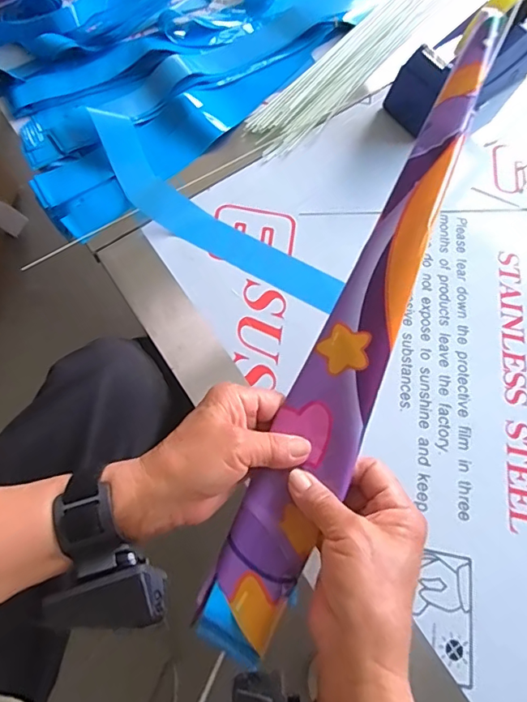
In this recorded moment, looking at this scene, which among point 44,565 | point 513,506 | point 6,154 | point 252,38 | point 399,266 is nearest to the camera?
point 44,565

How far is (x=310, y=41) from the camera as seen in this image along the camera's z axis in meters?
0.59

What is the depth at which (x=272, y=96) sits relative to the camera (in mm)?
579

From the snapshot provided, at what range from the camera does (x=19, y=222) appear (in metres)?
0.99

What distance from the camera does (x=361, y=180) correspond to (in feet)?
1.81

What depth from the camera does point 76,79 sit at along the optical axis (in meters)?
0.56

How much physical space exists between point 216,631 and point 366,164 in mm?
493

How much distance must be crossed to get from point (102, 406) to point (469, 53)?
0.43 metres

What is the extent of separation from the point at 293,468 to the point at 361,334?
0.10m

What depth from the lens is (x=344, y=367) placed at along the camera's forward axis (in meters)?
0.34

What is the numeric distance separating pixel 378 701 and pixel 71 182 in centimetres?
53.2

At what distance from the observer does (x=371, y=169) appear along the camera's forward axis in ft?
1.84

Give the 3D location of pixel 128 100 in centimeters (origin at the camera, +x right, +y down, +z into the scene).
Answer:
(-17.6, -32.6, 56.4)

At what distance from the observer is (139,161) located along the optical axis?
530 mm

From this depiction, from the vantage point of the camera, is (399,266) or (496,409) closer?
(399,266)

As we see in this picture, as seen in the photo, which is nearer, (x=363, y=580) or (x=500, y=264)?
(x=363, y=580)

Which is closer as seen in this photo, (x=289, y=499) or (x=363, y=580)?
(x=363, y=580)

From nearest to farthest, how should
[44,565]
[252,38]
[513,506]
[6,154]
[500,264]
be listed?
[44,565], [513,506], [500,264], [252,38], [6,154]

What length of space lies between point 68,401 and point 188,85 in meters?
0.41

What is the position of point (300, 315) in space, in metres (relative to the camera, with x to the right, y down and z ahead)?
(0.038, -0.040, 0.504)

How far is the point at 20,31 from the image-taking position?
1.862 feet

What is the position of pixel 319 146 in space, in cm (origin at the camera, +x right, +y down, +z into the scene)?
(6.9, -25.5, 56.2)

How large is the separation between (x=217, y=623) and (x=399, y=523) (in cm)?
13.0
